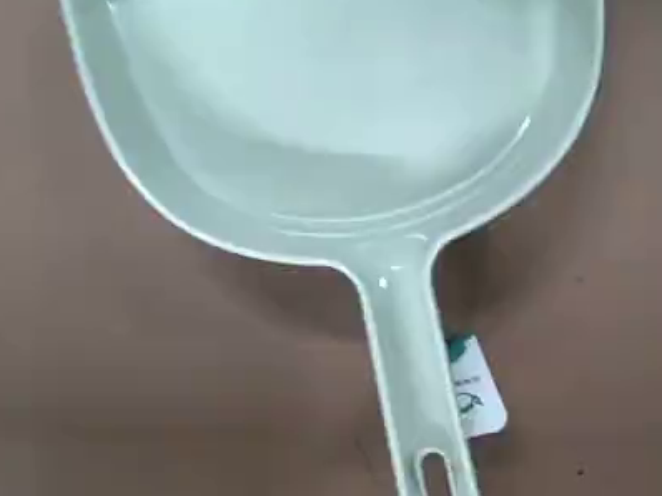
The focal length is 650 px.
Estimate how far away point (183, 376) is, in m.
0.33
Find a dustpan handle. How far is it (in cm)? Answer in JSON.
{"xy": [391, 273], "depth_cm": 26.3}
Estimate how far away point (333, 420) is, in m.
0.33
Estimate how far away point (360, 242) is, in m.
0.28
